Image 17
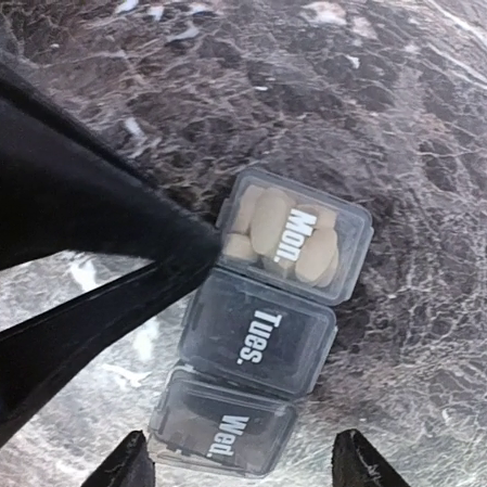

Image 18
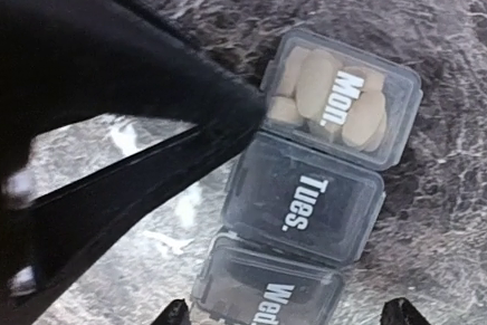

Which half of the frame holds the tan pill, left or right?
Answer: right
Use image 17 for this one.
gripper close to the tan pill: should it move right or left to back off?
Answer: left
